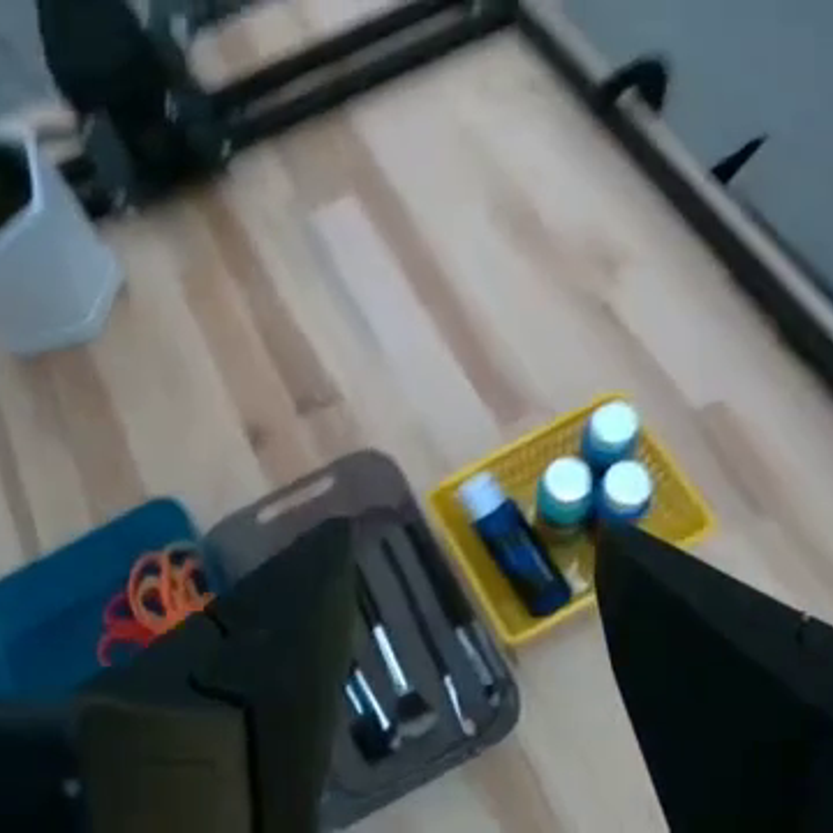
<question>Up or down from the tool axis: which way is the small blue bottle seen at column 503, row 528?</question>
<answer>Go down.</answer>
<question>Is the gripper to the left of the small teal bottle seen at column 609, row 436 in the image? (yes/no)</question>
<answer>Yes</answer>
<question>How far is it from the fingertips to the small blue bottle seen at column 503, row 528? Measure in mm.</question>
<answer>Looks like 376 mm.</answer>
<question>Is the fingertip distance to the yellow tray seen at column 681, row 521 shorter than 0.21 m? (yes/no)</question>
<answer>No</answer>
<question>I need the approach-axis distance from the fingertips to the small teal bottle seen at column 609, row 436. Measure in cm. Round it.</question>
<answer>32 cm forward.</answer>
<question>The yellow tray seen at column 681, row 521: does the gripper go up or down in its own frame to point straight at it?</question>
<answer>You'd move down.</answer>
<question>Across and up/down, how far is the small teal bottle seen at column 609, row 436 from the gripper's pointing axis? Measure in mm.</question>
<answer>Move 111 mm right and 112 mm down.</answer>
